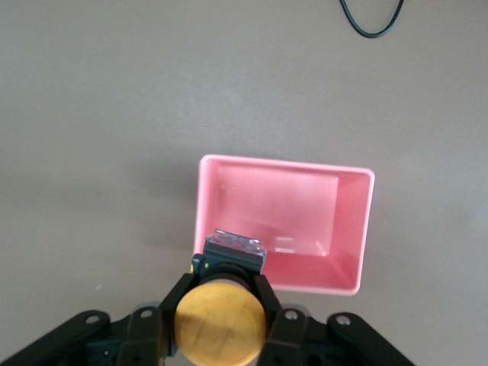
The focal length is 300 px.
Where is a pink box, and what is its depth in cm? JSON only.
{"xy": [307, 210], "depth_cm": 31.4}
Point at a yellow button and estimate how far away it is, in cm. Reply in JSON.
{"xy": [219, 318], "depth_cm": 11.9}
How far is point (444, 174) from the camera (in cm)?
31.1
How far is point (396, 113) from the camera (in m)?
0.30
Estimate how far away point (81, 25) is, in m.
0.30
